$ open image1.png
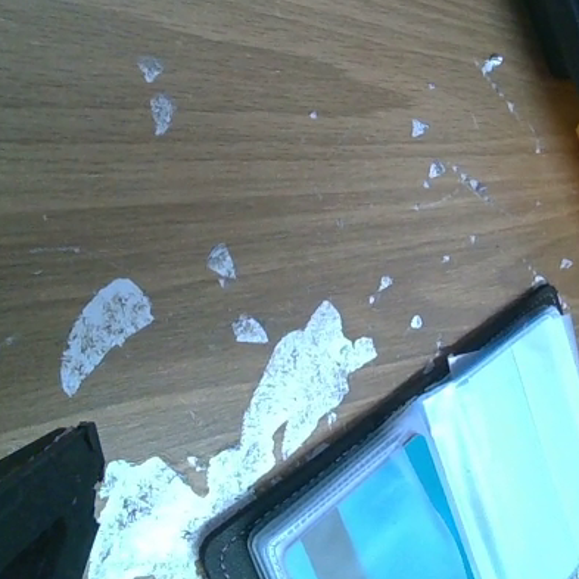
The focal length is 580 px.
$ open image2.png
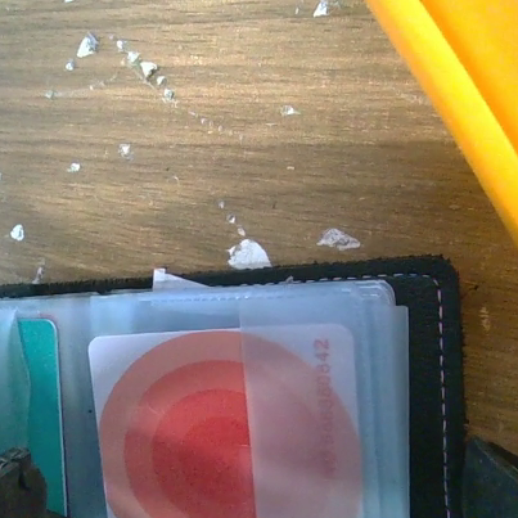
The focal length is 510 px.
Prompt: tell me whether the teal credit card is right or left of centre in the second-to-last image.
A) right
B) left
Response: A)

